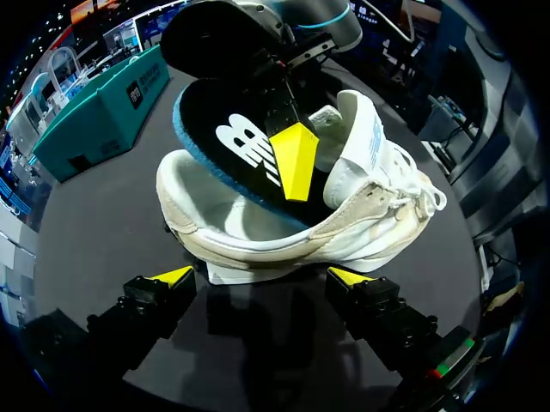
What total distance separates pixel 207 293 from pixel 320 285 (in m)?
0.113

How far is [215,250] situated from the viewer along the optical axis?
9.4 centimetres

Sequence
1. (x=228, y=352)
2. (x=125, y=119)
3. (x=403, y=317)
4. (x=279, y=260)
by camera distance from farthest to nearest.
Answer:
(x=125, y=119) > (x=228, y=352) > (x=279, y=260) > (x=403, y=317)

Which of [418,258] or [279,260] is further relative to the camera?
[418,258]

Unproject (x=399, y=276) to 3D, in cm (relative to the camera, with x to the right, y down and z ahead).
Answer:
(15.2, 8.3, 16.1)

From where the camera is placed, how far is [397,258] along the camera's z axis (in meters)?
0.171

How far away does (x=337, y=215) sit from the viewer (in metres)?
0.087

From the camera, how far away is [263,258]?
9.8 cm

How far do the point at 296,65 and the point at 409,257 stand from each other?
237 mm

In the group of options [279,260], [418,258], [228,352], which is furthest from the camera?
[418,258]

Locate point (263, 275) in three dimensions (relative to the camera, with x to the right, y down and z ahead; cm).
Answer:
(-0.5, 6.2, 15.3)

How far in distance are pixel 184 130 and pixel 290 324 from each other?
0.173m

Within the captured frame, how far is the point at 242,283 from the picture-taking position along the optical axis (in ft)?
0.536

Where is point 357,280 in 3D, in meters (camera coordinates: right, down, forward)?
(0.048, 0.041, 0.085)

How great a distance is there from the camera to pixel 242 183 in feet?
0.244

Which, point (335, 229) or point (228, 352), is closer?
point (335, 229)

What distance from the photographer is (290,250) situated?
0.096 metres

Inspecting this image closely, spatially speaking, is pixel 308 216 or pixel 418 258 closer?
pixel 308 216

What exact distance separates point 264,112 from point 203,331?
0.643ft

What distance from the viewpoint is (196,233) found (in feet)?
0.297

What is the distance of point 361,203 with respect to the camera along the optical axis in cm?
8.6

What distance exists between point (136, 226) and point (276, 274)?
0.185 metres

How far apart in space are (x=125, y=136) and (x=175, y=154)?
27.8cm
